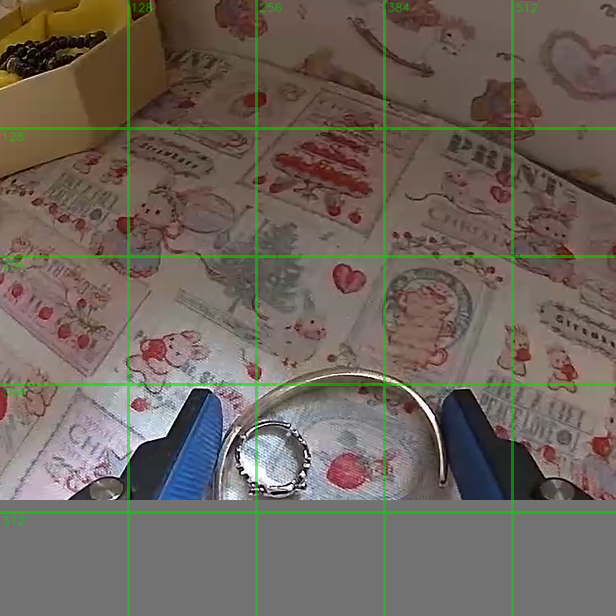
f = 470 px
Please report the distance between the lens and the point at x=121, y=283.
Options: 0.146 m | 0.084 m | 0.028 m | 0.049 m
0.146 m
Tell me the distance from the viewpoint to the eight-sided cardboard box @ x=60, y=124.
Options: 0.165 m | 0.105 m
0.165 m
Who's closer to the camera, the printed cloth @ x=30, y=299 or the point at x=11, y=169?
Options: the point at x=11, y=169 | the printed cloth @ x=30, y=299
the printed cloth @ x=30, y=299
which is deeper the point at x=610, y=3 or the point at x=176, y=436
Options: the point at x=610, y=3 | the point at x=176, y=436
the point at x=610, y=3
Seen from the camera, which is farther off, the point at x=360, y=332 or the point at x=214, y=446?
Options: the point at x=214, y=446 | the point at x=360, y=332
the point at x=360, y=332
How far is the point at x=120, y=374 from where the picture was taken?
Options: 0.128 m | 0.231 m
0.128 m
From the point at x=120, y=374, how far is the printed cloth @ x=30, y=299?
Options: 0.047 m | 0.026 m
0.047 m
